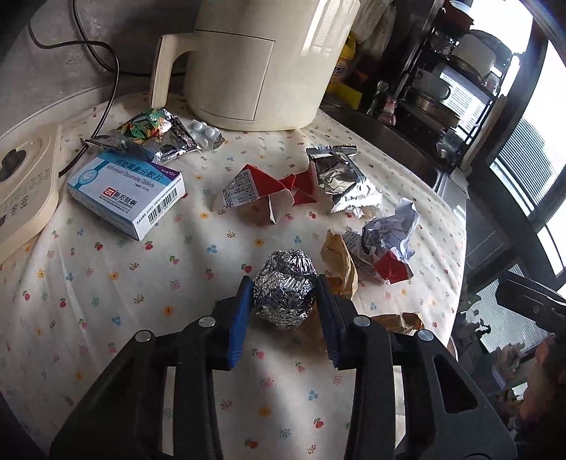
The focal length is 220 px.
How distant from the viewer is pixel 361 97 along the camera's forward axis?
0.529m

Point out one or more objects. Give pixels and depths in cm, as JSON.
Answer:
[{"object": "floral tablecloth", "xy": [105, 283], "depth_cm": 11.1}, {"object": "cream air fryer", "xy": [255, 59], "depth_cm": 18.9}, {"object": "crumpled foil ball", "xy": [286, 288], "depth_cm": 11.1}, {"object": "pill blister", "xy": [205, 133], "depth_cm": 21.3}, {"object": "colourful foil wrapper", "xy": [148, 132], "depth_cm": 16.9}, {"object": "silver wrapper", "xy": [345, 182], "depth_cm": 20.2}]

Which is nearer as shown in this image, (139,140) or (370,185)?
(139,140)

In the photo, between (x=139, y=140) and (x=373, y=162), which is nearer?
(x=139, y=140)

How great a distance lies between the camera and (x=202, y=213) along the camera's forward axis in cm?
17.0

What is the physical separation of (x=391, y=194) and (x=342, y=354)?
27.6 cm

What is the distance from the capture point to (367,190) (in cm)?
20.9

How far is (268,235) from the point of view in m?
0.178

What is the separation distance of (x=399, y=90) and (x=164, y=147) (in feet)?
2.552

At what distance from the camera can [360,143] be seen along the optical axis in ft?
1.134

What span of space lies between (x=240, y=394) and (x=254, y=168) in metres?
0.170

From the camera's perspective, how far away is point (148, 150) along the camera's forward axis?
0.520ft

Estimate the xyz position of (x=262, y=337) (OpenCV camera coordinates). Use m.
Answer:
(-0.012, 0.069, 0.124)

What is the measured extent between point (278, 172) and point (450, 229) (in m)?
0.292

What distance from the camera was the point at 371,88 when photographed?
55.2 cm

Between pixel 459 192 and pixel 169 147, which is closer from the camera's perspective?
pixel 169 147

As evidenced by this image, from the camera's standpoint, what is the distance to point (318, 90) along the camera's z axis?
0.277m

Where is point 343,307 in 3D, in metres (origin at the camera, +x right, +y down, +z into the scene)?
(0.027, 0.035, 0.089)
